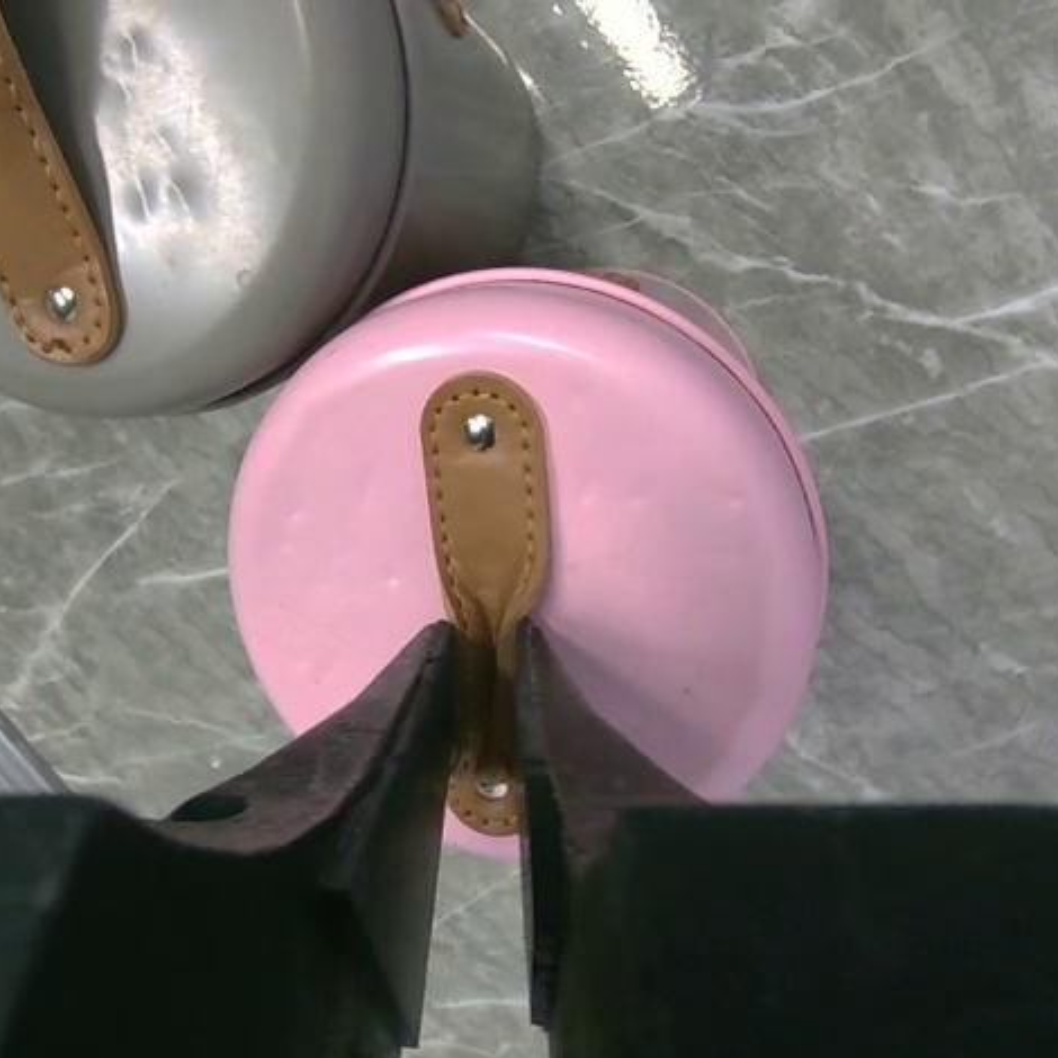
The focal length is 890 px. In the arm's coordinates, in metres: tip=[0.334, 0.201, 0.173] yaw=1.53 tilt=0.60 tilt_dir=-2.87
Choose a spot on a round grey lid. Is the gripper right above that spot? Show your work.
Round grey lid: at (232, 129)
Where the gripper would land: (480, 645)
Offset right in the image ≈ -0.036 m
Offset up in the image ≈ 0.081 m
Image right, in the arm's axes = (cos(yaw), sin(yaw)) = (cos(1.53), sin(1.53)) = (0.041, 0.999)
Image up, in the arm's axes = (-sin(yaw), cos(yaw)) = (-0.999, 0.041)
Move = offset right × image right + offset up × image up = -0.036 × (0.041, 0.999) + 0.081 × (-0.999, 0.041) = (-0.082, -0.033) m
Goal = tip + move = (0.334, 0.201) + (-0.082, -0.033) = (0.252, 0.168) m
Distance to move = √((-0.082)² + (-0.033)²) = 0.088 m
Lined up (within 0.02 m)? 0.088 ≥ 0.02, so no
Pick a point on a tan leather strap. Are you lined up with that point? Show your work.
Tan leather strap: at (28, 219)
Where the gripper would land: (480, 645)
Offset right in the image ≈ -0.069 m
Offset up in the image ≈ 0.068 m
Image right, in the arm's axes = (cos(yaw), sin(yaw)) = (cos(1.53), sin(1.53)) = (0.041, 0.999)
Image up, in the arm's axes = (-sin(yaw), cos(yaw)) = (-0.999, 0.041)
Move = offset right × image right + offset up × image up = -0.069 × (0.041, 0.999) + 0.068 × (-0.999, 0.041) = (-0.071, -0.066) m
Goal = tip + move = (0.334, 0.201) + (-0.071, -0.066) = (0.263, 0.135) m
Distance to move = √((-0.071)² + (-0.066)²) = 0.097 m
Lined up (within 0.02 m)? 0.097 ≥ 0.02, so no
